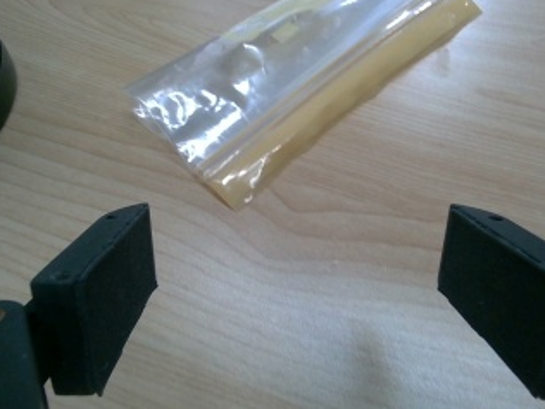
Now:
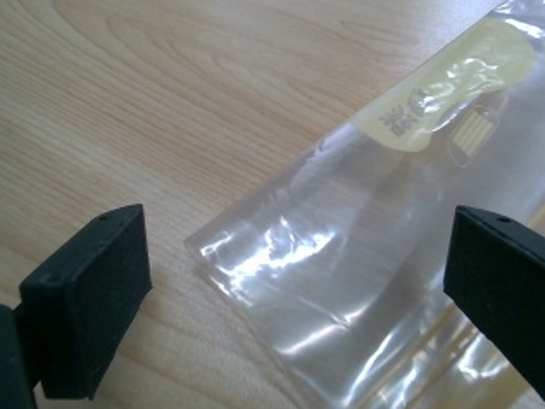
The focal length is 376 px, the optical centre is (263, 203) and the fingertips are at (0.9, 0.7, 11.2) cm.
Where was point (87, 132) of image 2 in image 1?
[72, 63]
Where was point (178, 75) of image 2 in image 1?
[126, 30]
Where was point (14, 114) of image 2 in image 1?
[30, 59]
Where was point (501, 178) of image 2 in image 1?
[301, 51]
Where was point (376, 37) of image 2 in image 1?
out of view
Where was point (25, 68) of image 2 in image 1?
[34, 36]
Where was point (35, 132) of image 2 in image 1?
[43, 66]
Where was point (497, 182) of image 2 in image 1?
[298, 53]
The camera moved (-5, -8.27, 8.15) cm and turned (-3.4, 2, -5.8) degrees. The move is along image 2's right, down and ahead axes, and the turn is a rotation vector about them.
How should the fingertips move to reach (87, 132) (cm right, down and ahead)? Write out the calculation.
In image 1: (72, 63)
Lens distortion: small
Corrected for the turn = (72, 63) rotated by (3.4, -2, 5.8) degrees = (67, 14)
Parallax in y = 14 - 132 = -118 px
Pixels from centre = 14 - 203 = -189 px
Depth = (focal length * move down - pixels from centre * move ahead) / parallax = (376 * (-8.27) - (-189) * 8.15) / (-118) = (-3109.52 - (-1540.35)) / (-118) = -1569.17 / (-118) = 13.3 cm
Right of the camera = (x - centre x) * depth / focal length = (87 - 263) * 13.3 / 376 = -6.2 cm
Down from the camera = (y - centre y) * depth / focal length = (132 - 203) * 13.3 / 376 = -2.5 cm
Offset = (right, down, depth) - fingertips = (-6.2, -2.5, 13.3) - (0.9, 0.7, 11.2) = (-7.1, -3.2, 2.1) cm
Would the fingertips close on that exact spot? no
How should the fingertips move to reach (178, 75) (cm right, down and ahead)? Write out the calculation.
In image 1: (126, 30)
Lens distortion: small
Corrected for the turn = (126, 30) rotated by (3.4, -2, 5.8) degrees = (127, -15)
Parallax in y = -15 - 75 = -90 px
Pixels from centre = -15 - 203 = -218 px
Depth = (focal length * move down - pixels from centre * move ahead) / parallax = (376 * (-8.27) - (-218) * 8.15) / (-90) = (-3109.52 - (-1776.7)) / (-90) = -1332.82 / (-90) = 14.8 cm
Right of the camera = (x - centre x) * depth / focal length = (178 - 263) * 14.8 / 376 = -3.3 cm
Down from the camera = (y - centre y) * depth / focal length = (75 - 203) * 14.8 / 376 = -5.0 cm
Offset = (right, down, depth) - fingertips = (-3.3, -5.0, 14.8) - (0.9, 0.7, 11.2) = (-4.2, -5.7, 3.6) cm
Would the fingertips close on that exact spot? no
